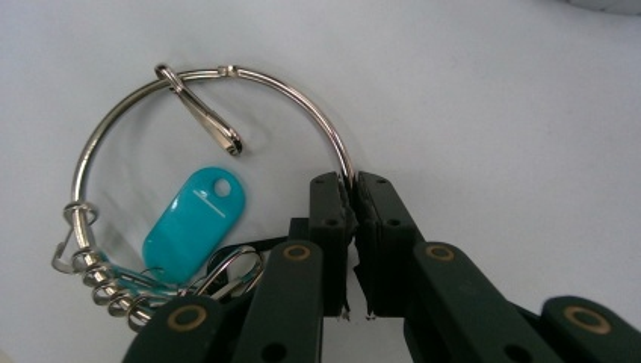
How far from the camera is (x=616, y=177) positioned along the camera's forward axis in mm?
104

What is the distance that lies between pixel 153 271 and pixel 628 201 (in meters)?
0.160

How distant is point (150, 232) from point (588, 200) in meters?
0.149

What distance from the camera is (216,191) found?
0.114m

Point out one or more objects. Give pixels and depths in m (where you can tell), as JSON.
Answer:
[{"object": "blue tag", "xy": [195, 226], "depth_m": 0.114}, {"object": "loose clip", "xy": [200, 109], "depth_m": 0.108}, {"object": "big key ring", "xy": [207, 74]}]

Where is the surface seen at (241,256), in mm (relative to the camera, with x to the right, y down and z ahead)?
(-25, 24, 106)

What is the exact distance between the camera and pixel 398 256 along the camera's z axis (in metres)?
0.071

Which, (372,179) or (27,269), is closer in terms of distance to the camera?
(372,179)

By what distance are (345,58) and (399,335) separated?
9.9cm

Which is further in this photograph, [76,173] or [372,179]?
[76,173]

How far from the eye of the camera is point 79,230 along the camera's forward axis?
0.318 feet

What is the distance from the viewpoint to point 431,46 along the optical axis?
10.2cm

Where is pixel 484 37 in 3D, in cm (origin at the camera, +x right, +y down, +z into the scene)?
(5.1, -4.4, 10.0)

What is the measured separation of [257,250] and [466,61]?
89 mm

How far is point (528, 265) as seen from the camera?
11.1 cm

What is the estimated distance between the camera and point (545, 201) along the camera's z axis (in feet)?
0.351

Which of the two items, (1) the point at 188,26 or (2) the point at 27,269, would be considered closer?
(1) the point at 188,26

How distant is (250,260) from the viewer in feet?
0.339
